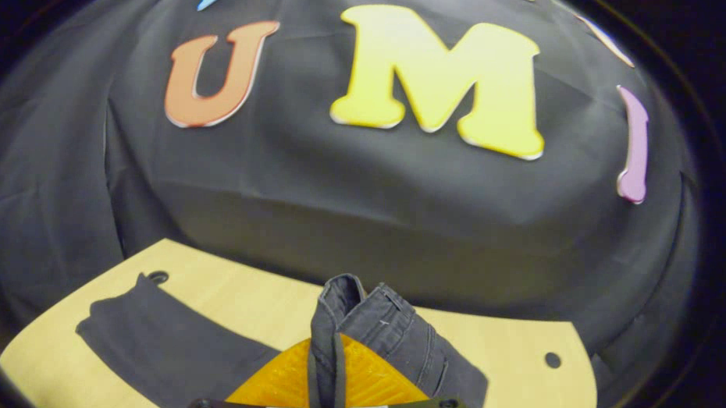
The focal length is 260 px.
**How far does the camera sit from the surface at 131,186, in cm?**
40.2

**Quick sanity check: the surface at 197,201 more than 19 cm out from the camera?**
yep

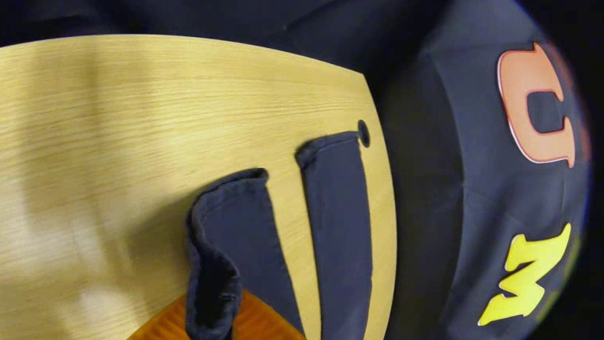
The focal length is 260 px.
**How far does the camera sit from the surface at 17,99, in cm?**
6.7

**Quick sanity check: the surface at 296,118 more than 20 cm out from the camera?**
yep

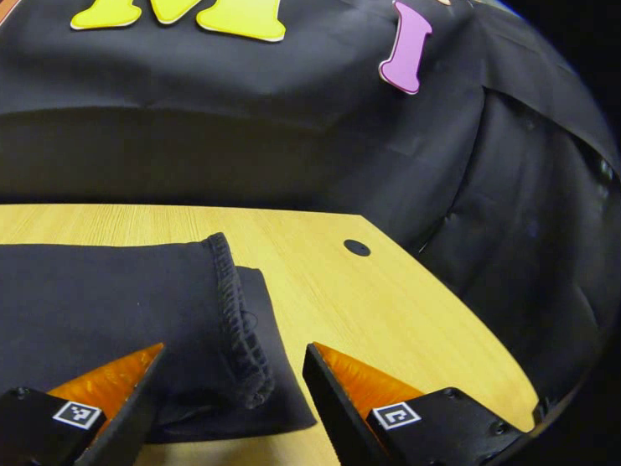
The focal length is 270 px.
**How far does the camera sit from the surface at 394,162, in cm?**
60.2

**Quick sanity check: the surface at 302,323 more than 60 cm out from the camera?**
nope

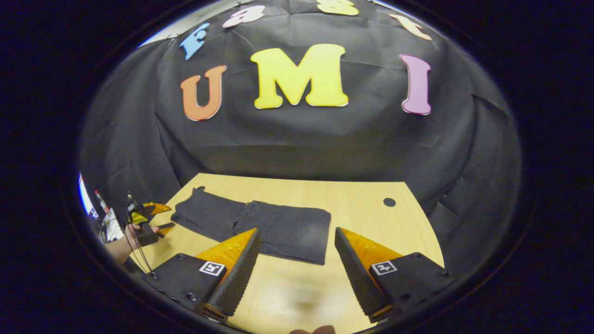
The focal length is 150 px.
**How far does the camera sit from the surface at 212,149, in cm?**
61.9

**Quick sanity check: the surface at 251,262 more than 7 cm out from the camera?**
yep

